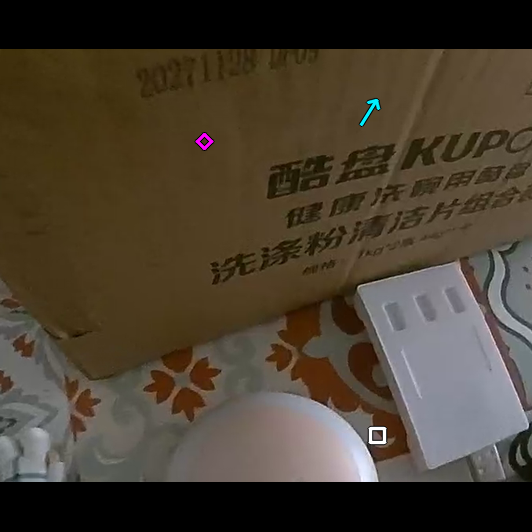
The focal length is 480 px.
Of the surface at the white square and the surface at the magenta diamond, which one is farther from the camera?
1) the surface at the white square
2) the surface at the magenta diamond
1
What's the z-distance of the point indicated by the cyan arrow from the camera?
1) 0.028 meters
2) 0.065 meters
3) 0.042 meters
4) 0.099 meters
4
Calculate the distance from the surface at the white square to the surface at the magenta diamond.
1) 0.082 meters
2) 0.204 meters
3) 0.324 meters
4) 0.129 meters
4
